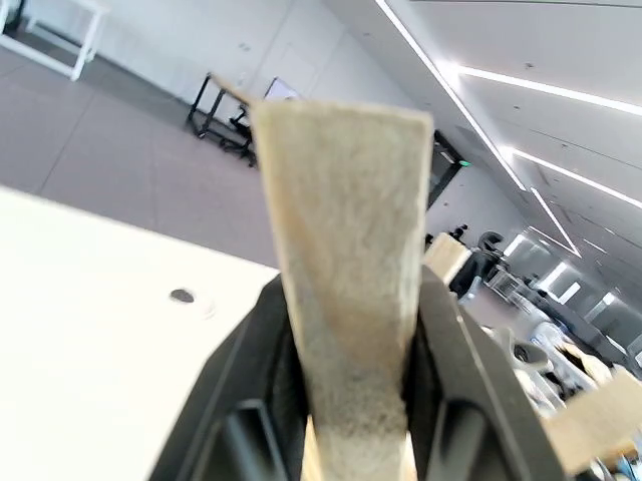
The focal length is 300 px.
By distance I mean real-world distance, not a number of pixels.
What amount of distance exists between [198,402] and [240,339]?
12 mm

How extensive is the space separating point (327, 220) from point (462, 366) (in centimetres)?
3.5

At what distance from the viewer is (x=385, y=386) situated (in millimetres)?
65

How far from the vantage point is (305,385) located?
2.62 inches

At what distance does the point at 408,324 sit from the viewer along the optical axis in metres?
0.060

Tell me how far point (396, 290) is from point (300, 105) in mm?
37

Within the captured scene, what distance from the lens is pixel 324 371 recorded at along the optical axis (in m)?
0.064

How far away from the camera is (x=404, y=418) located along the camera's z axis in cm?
6.9

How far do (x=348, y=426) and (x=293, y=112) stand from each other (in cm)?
6.7

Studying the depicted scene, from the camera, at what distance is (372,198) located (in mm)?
54

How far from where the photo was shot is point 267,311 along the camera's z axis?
0.211ft

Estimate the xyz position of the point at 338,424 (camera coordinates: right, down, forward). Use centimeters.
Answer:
(0.1, 3.9, 7.0)

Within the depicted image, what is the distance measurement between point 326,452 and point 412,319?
0.043 metres

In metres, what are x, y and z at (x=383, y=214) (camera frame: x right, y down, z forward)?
(0.009, -0.007, 0.055)

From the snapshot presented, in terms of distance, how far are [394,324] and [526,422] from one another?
1.00 inches

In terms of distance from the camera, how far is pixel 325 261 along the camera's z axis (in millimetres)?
56

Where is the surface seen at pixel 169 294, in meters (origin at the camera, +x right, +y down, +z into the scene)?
(-0.215, 0.050, 0.397)

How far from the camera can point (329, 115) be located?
5.1cm
